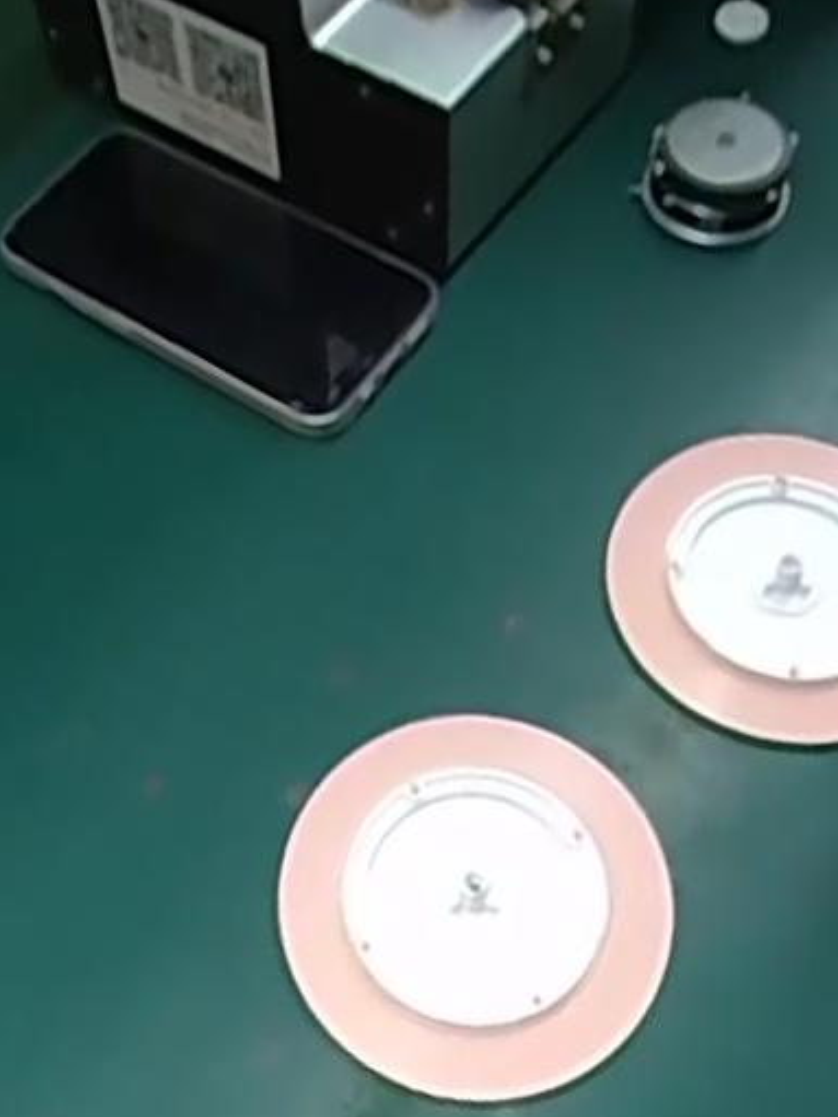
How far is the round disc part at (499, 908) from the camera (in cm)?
41.0
